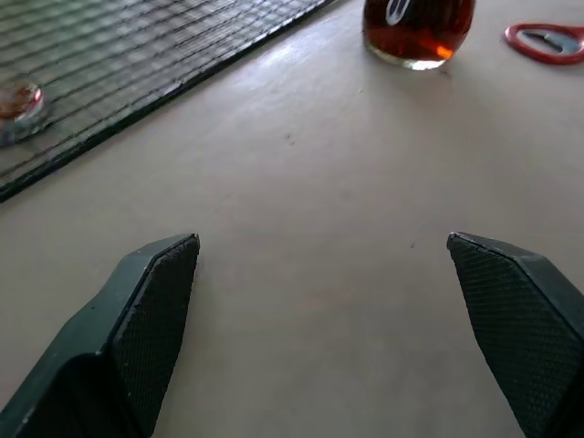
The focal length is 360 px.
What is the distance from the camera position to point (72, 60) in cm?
15.2

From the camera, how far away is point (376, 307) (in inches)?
3.87

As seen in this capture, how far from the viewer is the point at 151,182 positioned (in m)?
0.12

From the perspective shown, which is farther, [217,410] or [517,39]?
[517,39]

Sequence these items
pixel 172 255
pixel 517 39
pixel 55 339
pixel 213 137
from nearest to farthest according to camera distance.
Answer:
pixel 55 339, pixel 172 255, pixel 213 137, pixel 517 39

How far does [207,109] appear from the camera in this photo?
0.15m

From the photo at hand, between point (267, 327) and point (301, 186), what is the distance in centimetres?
5.2

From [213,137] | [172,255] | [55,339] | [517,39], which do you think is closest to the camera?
[55,339]

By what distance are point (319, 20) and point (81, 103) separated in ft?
0.46

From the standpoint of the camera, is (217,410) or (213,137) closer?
(217,410)

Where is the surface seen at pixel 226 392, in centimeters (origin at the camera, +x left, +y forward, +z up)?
(1.5, 8.2, -4.0)

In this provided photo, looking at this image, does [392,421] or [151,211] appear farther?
[151,211]

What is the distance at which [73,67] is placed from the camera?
0.15 metres

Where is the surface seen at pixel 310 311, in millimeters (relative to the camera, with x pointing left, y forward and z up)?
(-5, 99, -25)

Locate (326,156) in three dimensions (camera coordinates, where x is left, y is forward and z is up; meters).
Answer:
(-0.012, 0.137, 0.024)

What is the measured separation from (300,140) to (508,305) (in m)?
0.09

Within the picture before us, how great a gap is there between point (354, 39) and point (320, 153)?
3.80 inches

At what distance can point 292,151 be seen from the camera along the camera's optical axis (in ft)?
0.45

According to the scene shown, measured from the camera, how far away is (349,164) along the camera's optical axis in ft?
0.45

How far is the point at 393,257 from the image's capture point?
0.360ft

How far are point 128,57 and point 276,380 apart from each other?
0.487 feet

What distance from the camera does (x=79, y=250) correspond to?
0.10m

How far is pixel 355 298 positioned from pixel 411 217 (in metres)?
0.04
